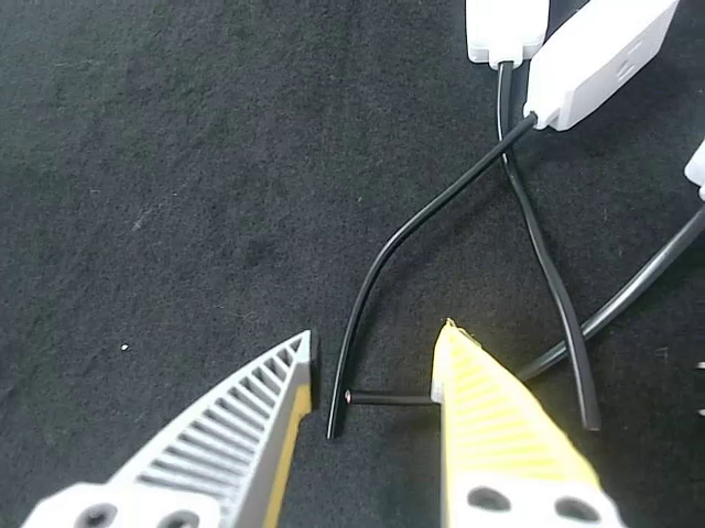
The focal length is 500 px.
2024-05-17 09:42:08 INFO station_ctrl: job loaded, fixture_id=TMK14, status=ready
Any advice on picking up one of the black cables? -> Pinch one gently, avoid snagging the others
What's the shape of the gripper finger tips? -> Tapered, pointed wedges
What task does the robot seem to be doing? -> It looks like the gripper is lining up to grasp a black cable from the dark surface.
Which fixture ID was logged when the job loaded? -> The logged fixture ID is TMK14.
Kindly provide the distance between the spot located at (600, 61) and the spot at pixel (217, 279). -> 14.9 cm
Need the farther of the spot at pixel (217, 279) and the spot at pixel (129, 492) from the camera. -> the spot at pixel (217, 279)
